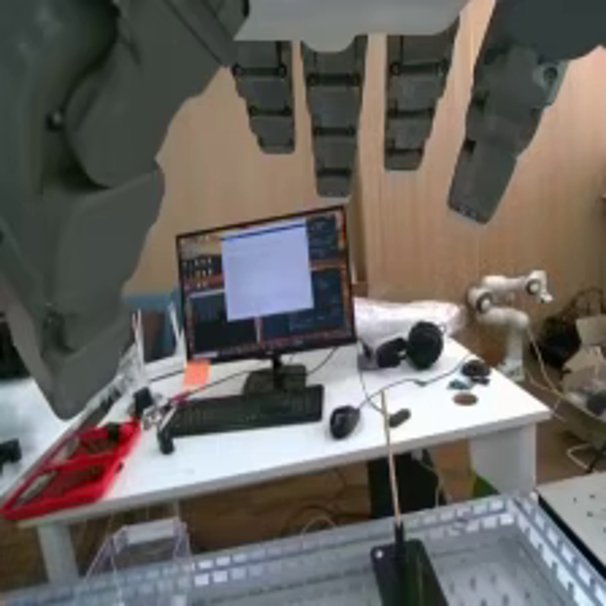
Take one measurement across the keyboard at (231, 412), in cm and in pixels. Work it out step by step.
Actual size ≈ 43.9 cm
Edges: (167, 420), (321, 403)
Apparent size = √((321 − 167)² + (420 − 403)²) = 155 px
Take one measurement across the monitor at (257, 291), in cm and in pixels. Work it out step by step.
Actual size ≈ 52.0 cm
Edges: (184, 299), (349, 283)
Apparent size = √((349 − 184)² + (299 − 283)²) = 166 px
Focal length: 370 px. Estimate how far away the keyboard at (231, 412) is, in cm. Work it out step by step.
Distance = focal length × actual size / apparent size = 370 × 43.9 / 155 = 104.8 cm
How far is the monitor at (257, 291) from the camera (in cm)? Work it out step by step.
Distance = focal length × actual size / apparent size = 370 × 52.0 / 166 = 115.9 cm
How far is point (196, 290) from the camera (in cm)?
117.7
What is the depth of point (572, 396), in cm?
197.8
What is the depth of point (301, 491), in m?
1.986
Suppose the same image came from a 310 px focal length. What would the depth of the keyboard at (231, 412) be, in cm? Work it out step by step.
Distance = focal length × actual size / apparent size = 310 × 43.9 / 155 = 87.8 cm
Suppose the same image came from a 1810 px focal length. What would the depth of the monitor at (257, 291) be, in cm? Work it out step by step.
Distance = focal length × actual size / apparent size = 1810 × 52.0 / 166 = 567.0 cm
